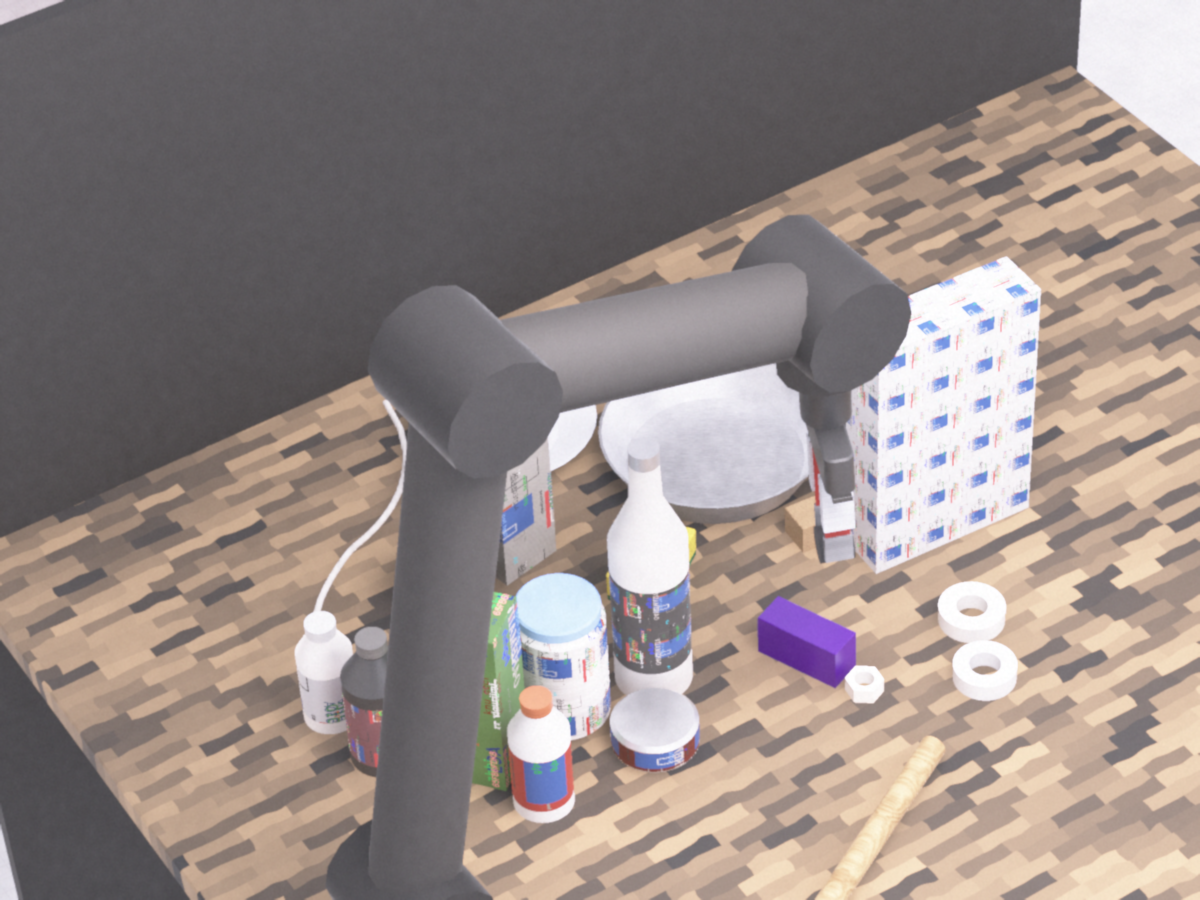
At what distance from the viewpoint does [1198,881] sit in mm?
3188

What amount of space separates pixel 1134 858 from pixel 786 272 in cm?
70.3

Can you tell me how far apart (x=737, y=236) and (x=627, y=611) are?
0.72 metres

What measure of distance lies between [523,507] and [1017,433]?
1.634 feet

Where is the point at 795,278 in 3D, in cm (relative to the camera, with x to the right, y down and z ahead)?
(16.2, -14.2, 288.2)

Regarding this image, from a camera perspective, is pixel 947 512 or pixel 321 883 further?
pixel 947 512

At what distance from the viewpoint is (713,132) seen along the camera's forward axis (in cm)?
383.6

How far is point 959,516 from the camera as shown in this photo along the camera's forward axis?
3.51m

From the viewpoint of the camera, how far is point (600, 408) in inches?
145.61

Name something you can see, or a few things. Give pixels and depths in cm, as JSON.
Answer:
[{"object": "bottle", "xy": [649, 582], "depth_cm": 326.9}]

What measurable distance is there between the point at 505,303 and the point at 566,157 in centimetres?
18.4

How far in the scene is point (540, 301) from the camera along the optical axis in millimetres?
3832

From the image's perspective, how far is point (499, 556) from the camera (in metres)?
3.49

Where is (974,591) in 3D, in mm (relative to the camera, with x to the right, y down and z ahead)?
(370, 140, 3448)

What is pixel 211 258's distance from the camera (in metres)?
3.53

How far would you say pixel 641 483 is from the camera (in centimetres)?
321.6

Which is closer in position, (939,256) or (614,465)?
(614,465)

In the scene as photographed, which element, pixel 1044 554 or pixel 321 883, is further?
pixel 1044 554
